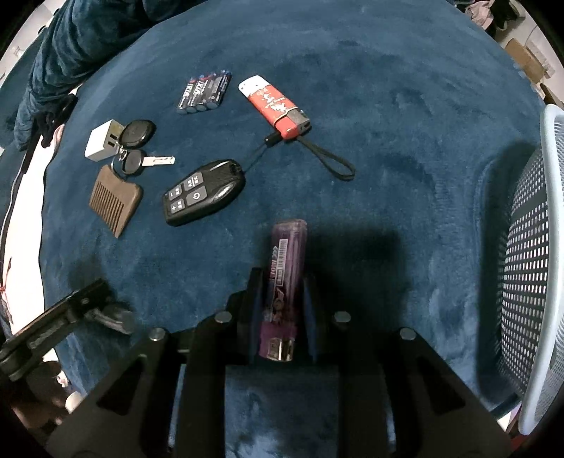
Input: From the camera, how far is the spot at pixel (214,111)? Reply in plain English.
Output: About 6.6 inches.
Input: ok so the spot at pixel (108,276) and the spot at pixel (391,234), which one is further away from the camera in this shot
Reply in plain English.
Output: The spot at pixel (108,276) is the more distant one.
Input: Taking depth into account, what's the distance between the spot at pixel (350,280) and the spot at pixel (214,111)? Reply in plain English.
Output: Roughly 6.8 inches in a straight line.
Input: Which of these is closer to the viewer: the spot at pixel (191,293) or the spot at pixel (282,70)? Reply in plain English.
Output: It's the spot at pixel (191,293).
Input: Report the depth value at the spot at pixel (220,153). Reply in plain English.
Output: Roughly 6.0 inches from the viewpoint.
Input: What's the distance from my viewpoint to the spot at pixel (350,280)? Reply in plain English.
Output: Maybe 4.5 inches.
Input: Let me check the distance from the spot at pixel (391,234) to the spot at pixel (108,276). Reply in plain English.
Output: Around 9.0 inches.
